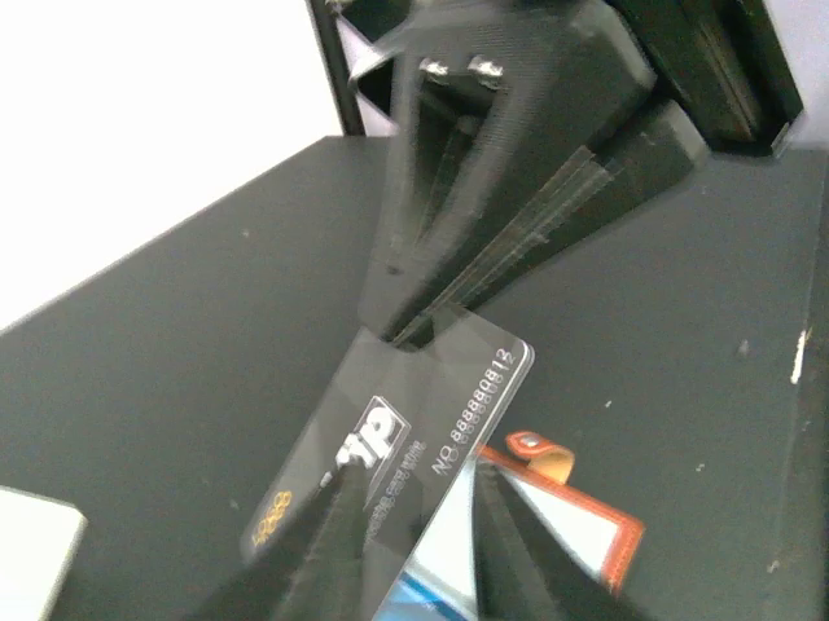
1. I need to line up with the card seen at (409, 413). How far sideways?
2 mm to the left
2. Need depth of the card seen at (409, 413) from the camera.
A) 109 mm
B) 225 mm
A)
